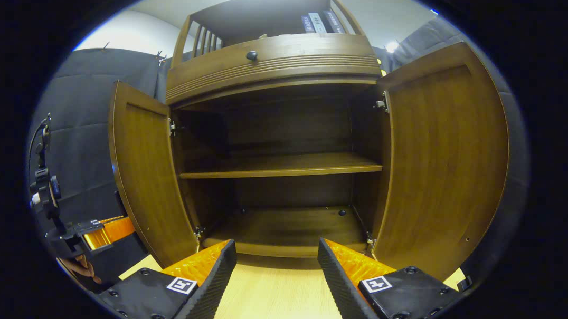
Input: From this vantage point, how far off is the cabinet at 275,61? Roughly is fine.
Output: 31 cm
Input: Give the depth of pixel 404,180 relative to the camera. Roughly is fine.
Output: 25 cm
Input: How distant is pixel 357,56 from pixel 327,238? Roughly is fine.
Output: 58 cm
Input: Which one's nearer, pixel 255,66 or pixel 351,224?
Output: pixel 255,66
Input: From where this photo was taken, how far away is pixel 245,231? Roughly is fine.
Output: 54 cm
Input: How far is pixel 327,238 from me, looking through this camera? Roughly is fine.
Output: 48 cm
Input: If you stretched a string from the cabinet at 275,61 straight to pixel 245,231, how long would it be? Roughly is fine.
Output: 59 cm
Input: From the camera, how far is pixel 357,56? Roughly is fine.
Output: 28 cm
